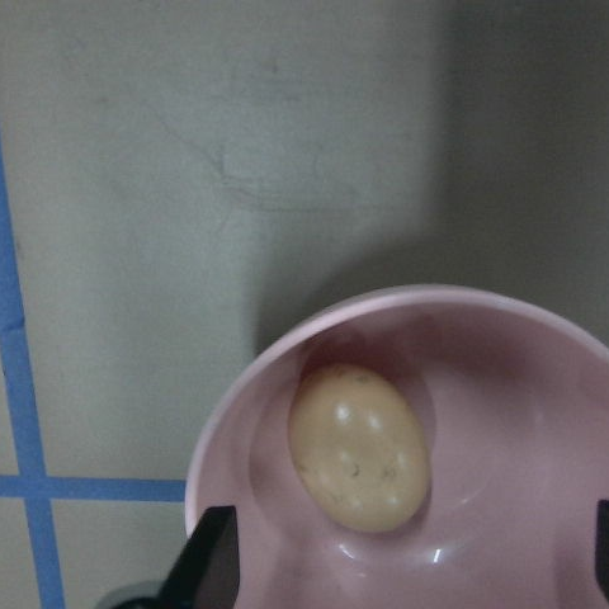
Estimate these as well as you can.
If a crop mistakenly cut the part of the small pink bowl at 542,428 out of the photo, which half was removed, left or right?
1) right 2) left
1
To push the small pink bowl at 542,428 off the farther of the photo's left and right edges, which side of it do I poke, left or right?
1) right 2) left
1
